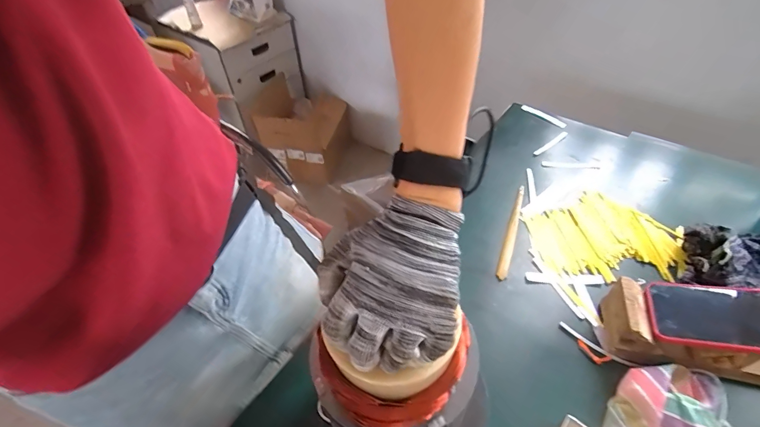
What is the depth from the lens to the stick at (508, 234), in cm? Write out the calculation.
Edges: (522, 185), (499, 281)
True size across the view ≈ 16.4 cm
Apparent size = √((522 − 499)² + (281 − 185)²) = 99 px
Focal length ≈ 380 px
Depth = focal length × true size ÷ apparent size = 380 × 16.4 ÷ 99 = 62.9 cm
